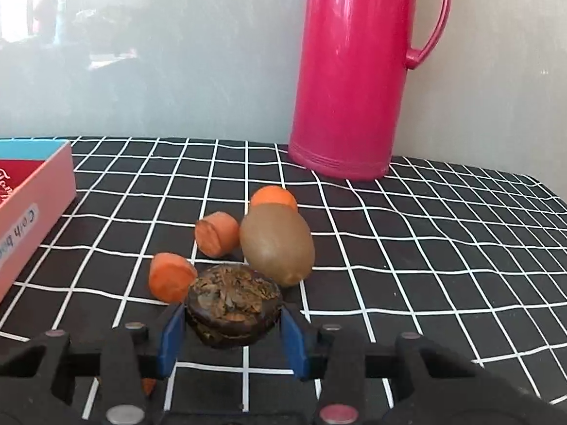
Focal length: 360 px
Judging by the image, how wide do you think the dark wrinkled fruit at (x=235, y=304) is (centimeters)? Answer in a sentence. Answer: From the image, the width of the dark wrinkled fruit at (x=235, y=304) is estimated at 3.4 centimetres.
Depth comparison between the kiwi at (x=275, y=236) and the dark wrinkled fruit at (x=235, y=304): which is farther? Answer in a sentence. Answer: For the kiwi at (x=275, y=236) versus the dark wrinkled fruit at (x=235, y=304), the deeper object is the kiwi.
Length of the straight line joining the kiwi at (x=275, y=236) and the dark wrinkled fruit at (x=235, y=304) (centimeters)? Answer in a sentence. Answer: The distance of the kiwi at (x=275, y=236) from the dark wrinkled fruit at (x=235, y=304) is about 10.3 centimetres.
